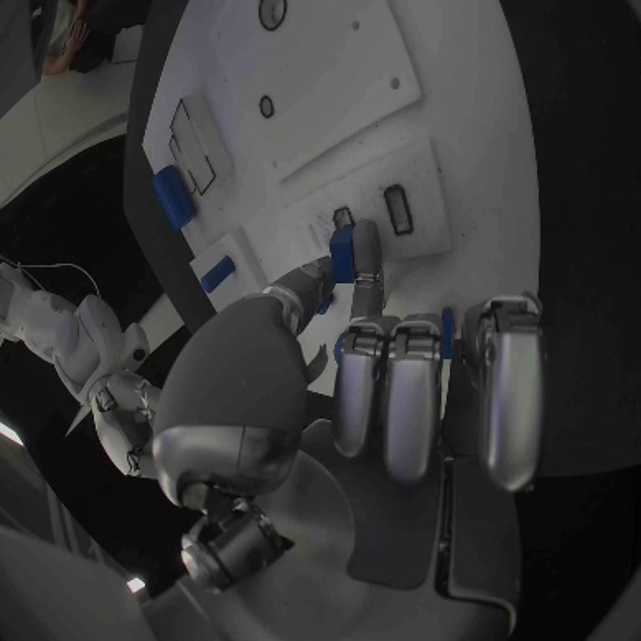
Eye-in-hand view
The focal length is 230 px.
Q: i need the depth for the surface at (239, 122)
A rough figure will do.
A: 0.13m
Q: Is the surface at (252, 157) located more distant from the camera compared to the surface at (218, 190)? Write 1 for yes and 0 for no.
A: 0
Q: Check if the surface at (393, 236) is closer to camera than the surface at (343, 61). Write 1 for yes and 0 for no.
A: 0
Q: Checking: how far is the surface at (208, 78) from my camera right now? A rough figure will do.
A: 0.12m
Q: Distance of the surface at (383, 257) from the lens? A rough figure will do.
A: 0.13m
